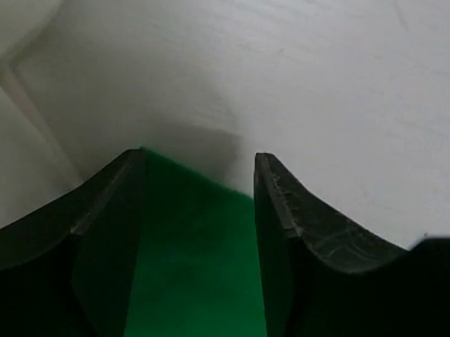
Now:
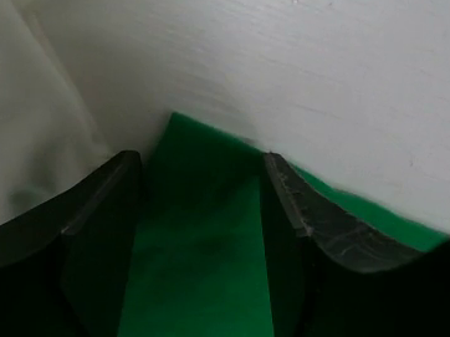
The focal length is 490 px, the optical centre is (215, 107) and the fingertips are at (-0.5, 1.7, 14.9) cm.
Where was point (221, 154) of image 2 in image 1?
[186, 190]
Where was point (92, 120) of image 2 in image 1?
[67, 158]
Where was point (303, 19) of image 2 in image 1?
[255, 64]
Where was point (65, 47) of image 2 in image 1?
[35, 94]
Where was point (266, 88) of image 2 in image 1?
[224, 128]
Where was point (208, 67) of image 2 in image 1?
[169, 110]
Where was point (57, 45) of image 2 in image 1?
[29, 92]
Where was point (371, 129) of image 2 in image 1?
[325, 165]
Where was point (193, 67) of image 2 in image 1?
[156, 110]
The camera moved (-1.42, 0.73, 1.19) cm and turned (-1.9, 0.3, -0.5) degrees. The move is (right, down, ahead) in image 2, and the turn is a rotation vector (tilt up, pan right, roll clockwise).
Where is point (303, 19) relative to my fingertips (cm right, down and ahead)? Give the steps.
Same point in image 1: (255, 64)
Lens distortion: small
With the camera's turn undone = (255, 64) rotated by (1.9, -0.3, 0.5) degrees = (253, 48)
Shift in x = 253 - 303 = -50 px
Pixels from centre = 253 - 215 = 38 px
Depth = (focal length * move right - pixels from centre * move ahead) / shift = (490 * (-1.42) - 38 * 1.19) / (-50) = (-695.8 - 45.22) / (-50) = -741.02 / (-50) = 14.8 cm
Right of the camera = (x - centre x) * depth / focal length = (303 - 215) * 14.8 / 490 = 2.7 cm
Down from the camera = (y - centre y) * depth / focal length = (19 - 107) * 14.8 / 490 = -2.7 cm
Offset = (right, down, depth) - fingertips = (2.7, -2.7, 14.8) - (-0.5, 1.7, 14.9) = (3.2, -4.4, -0.1) cm
Between the fingers? no
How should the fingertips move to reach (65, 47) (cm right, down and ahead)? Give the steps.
Same point in image 1: (35, 94)
Lens distortion: small
With the camera's turn undone = (35, 94) rotated by (1.9, -0.3, 0.5) degrees = (32, 76)
Shift in x = 32 - 65 = -33 px
Pixels from centre = 32 - 215 = -183 px
Depth = (focal length * move right - pixels from centre * move ahead) / shift = (490 * (-1.42) - (-183) * 1.19) / (-33) = (-695.8 - (-217.77)) / (-33) = -478.03 / (-33) = 14.5 cm
Right of the camera = (x - centre x) * depth / focal length = (65 - 215) * 14.5 / 490 = -4.4 cm
Down from the camera = (y - centre y) * depth / focal length = (47 - 107) * 14.5 / 490 = -1.8 cm
Offset = (right, down, depth) - fingertips = (-4.4, -1.8, 14.5) - (-0.5, 1.7, 14.9) = (-3.9, -3.5, -0.4) cm
Between the fingers? no
